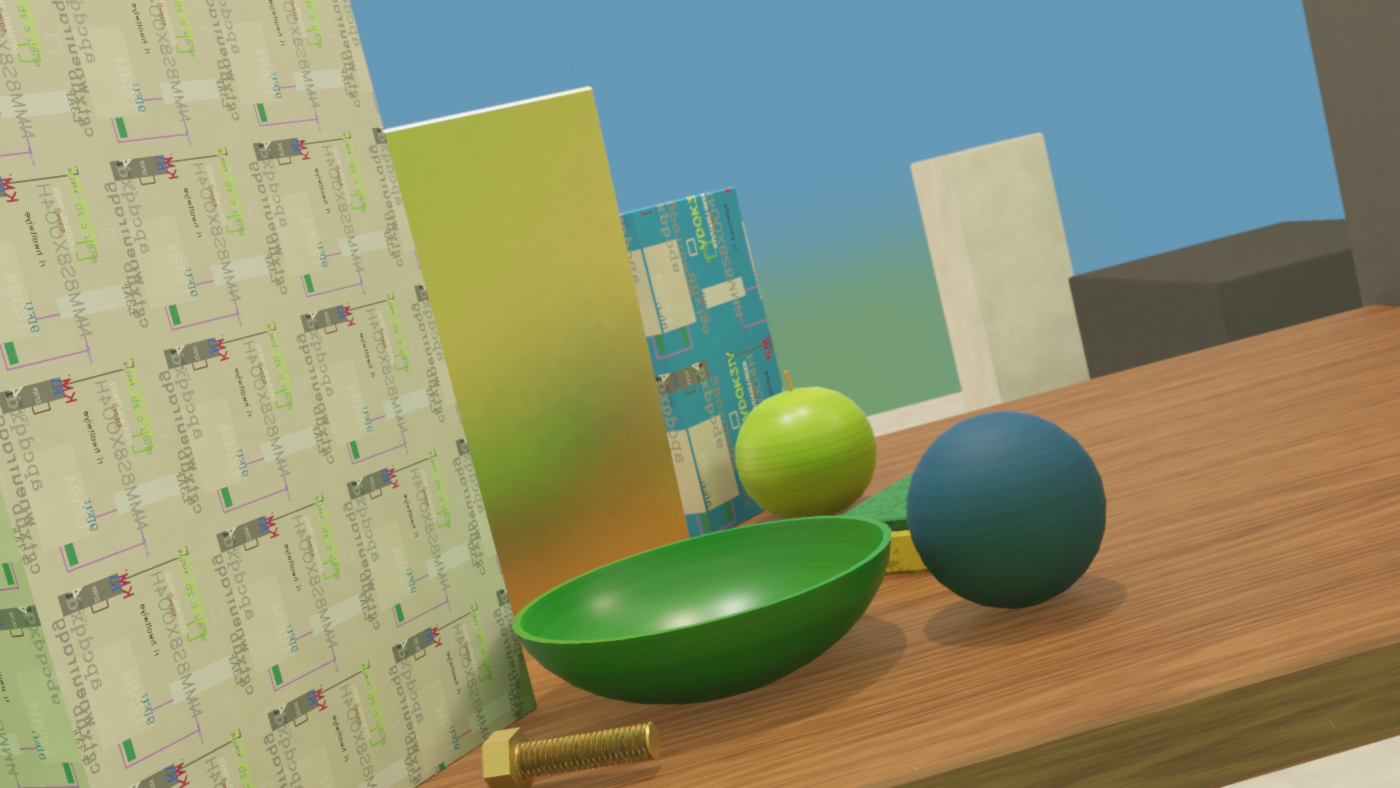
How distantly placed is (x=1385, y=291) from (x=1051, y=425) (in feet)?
1.855

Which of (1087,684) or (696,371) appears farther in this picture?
(696,371)

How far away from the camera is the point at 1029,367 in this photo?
2895mm

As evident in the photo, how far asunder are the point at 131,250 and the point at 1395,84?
0.770m

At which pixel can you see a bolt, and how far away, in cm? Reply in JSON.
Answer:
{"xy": [563, 754], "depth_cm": 51.2}

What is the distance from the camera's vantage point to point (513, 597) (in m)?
0.719

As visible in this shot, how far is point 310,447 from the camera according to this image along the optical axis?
1.751 ft

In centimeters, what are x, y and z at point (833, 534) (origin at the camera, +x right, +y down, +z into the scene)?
(5.2, 5.5, 63.3)

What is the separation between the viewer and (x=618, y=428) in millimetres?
732

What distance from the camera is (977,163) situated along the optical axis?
9.356 ft

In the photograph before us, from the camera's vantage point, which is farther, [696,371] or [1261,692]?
[696,371]

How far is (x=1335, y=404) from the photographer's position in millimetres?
791

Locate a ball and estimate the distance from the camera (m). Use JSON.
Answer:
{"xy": [1006, 509], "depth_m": 0.551}

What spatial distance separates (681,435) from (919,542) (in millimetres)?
272

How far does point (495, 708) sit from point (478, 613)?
0.035 metres

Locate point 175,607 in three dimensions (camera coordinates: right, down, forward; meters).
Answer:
(-0.155, 0.063, 0.480)

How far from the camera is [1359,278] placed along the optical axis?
3.498 ft

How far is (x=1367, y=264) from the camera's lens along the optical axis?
1.052m

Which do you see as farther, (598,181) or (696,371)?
(696,371)
